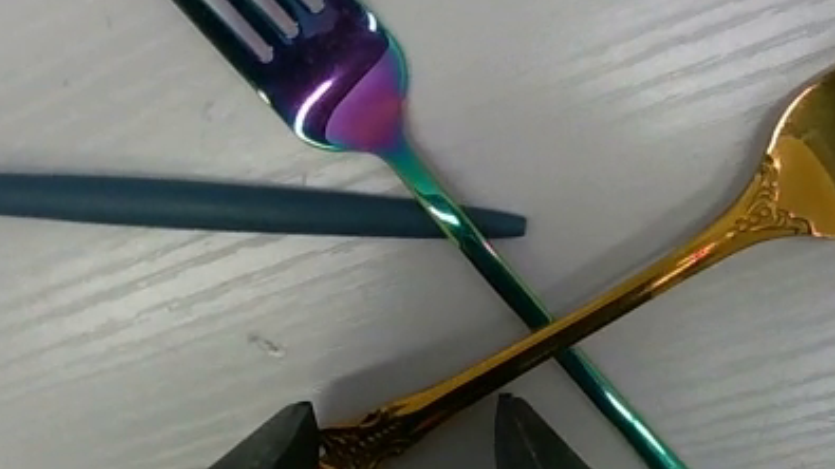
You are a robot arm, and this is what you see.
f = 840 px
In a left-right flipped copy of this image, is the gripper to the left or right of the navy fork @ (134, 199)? left
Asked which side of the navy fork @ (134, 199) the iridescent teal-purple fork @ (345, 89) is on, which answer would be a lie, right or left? left
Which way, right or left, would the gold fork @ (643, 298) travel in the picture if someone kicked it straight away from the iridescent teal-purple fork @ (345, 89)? right
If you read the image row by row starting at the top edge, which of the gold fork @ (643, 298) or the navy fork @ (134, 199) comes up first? the navy fork
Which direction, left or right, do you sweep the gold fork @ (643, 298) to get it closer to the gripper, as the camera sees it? left
